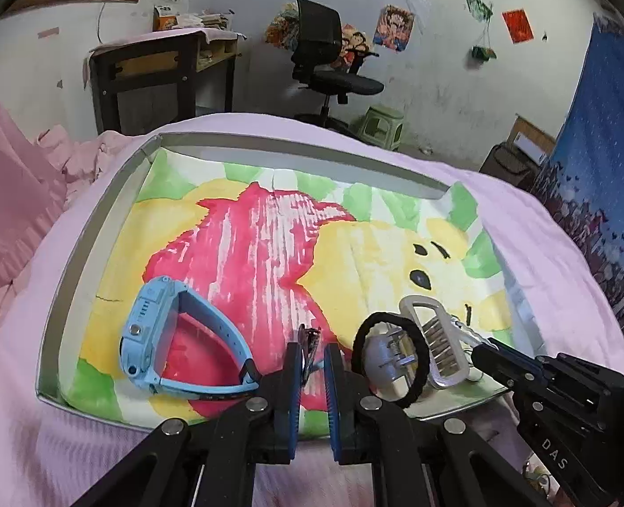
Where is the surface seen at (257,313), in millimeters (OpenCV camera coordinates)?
(-33, 36, 160)

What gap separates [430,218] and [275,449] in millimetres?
294

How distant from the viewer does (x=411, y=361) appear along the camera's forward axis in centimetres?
13.2

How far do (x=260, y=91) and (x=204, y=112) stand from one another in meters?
0.42

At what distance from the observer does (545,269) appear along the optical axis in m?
0.31

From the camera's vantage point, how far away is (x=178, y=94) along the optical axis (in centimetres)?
68.6

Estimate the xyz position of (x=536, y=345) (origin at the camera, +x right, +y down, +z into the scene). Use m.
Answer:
(0.201, 0.075, 0.171)

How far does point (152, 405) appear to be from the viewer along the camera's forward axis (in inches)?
4.01

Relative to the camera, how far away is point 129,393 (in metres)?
0.10

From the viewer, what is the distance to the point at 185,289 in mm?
123

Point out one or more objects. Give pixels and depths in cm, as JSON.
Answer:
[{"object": "tray", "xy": [94, 238], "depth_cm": 13.7}]

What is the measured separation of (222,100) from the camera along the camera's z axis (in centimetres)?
166.7

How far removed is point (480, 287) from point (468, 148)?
2.53 m

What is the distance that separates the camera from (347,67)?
1591mm

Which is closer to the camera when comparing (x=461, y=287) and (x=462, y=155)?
(x=461, y=287)

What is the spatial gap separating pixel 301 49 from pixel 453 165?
69.33 inches

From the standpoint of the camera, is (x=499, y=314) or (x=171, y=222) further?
(x=499, y=314)

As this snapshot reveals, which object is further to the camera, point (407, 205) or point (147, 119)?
point (147, 119)
